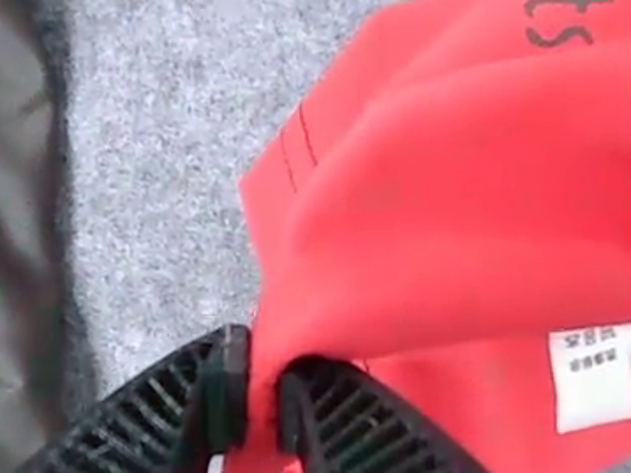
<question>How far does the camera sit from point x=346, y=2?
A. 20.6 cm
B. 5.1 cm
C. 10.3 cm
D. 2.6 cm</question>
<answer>A</answer>
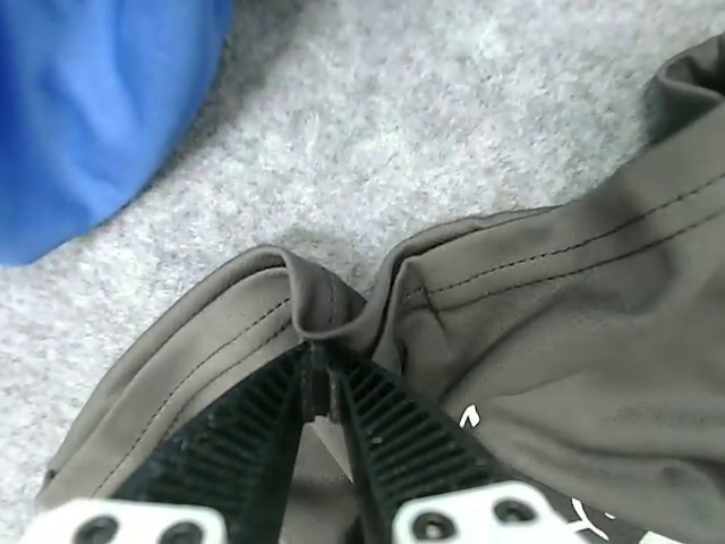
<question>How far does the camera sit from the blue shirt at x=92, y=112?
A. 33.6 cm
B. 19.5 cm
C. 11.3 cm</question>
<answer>C</answer>
